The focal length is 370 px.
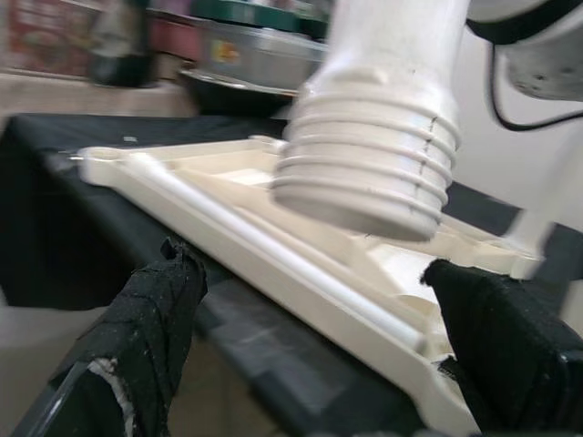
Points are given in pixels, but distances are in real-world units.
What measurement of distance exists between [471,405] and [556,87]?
23.1 centimetres

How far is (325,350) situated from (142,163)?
315mm

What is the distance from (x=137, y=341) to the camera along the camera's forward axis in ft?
0.210

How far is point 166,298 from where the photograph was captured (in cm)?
7.6

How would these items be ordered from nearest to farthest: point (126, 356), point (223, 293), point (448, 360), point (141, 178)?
point (126, 356) → point (448, 360) → point (223, 293) → point (141, 178)

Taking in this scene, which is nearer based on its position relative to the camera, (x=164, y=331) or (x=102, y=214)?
(x=164, y=331)

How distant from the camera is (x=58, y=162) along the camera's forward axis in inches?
19.78

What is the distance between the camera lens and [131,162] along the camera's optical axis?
0.460 metres

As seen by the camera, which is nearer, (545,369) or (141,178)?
(545,369)

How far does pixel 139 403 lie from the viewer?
2.56 inches

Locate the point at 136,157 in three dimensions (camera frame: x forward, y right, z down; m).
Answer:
(0.468, -0.200, -0.078)

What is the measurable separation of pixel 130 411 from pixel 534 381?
6.9 centimetres

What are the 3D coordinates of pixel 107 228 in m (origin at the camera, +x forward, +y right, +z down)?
(0.412, -0.209, 0.010)

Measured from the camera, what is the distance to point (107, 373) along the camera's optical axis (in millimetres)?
58

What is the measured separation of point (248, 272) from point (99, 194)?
236mm

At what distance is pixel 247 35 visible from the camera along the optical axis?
91.5 centimetres

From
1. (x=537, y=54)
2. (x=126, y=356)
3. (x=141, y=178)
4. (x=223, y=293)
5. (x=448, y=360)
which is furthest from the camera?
(x=141, y=178)

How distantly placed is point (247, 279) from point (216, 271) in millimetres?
34

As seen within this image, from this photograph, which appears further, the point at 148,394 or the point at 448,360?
the point at 448,360

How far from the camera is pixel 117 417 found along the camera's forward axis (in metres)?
0.061

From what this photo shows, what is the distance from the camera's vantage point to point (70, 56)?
0.924 metres

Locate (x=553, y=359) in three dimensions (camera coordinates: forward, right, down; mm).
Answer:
(61, 42, 23)

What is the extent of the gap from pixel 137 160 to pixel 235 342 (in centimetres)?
28.3
